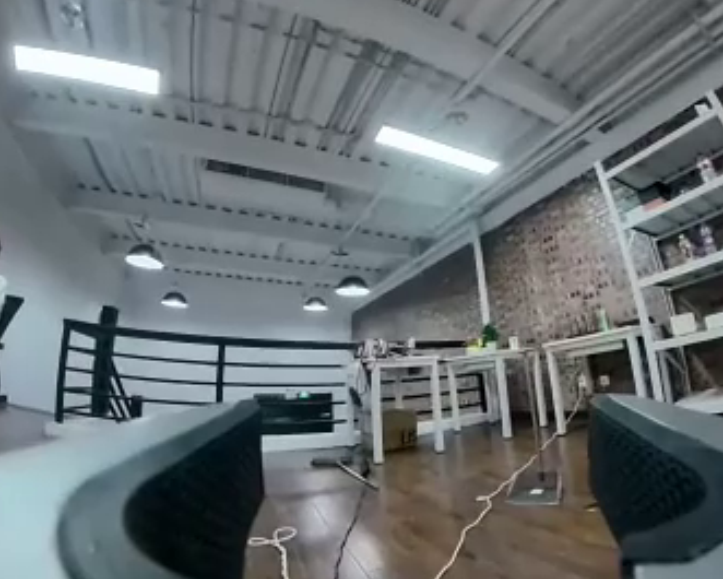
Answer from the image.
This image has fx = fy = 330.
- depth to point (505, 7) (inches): 66.0
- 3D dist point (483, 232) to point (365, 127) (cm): 209.9
